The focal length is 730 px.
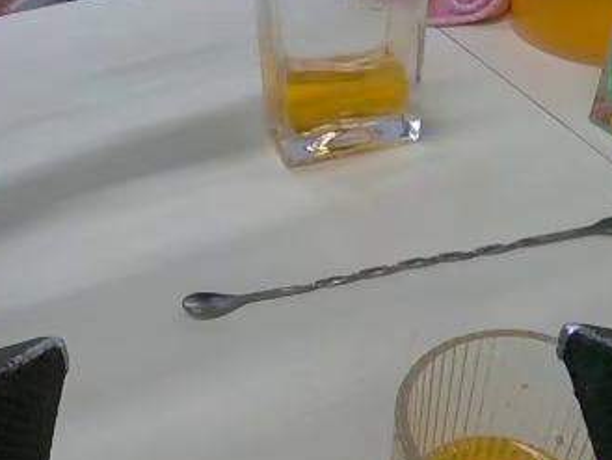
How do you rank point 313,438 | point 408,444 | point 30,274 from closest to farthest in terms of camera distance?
point 408,444
point 313,438
point 30,274

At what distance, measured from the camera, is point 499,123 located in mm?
499

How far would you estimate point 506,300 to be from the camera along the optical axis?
365 mm

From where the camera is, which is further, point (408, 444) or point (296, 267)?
point (296, 267)

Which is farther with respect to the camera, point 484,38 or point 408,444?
point 484,38

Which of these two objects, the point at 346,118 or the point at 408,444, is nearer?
the point at 408,444

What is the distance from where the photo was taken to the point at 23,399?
8.0 centimetres

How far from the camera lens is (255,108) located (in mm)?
520

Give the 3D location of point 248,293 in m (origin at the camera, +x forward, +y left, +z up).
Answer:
(0.371, 0.030, -0.033)

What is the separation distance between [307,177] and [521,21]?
0.234 meters

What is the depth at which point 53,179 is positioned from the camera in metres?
0.458

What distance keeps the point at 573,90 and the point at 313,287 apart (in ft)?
0.885

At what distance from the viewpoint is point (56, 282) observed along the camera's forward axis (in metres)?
0.381

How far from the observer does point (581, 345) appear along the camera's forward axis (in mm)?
101

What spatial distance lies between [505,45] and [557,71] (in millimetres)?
52

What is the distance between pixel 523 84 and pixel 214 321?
0.308m

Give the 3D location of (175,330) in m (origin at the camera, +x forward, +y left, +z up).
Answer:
(0.352, 0.064, -0.049)

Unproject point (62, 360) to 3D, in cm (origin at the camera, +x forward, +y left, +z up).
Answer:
(9.5, 3.3, -1.8)

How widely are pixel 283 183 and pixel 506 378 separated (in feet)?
0.805

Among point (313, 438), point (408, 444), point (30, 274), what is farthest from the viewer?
point (30, 274)

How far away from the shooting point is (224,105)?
52.5cm

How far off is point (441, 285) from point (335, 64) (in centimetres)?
14.9

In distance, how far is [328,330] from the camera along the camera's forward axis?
351 millimetres
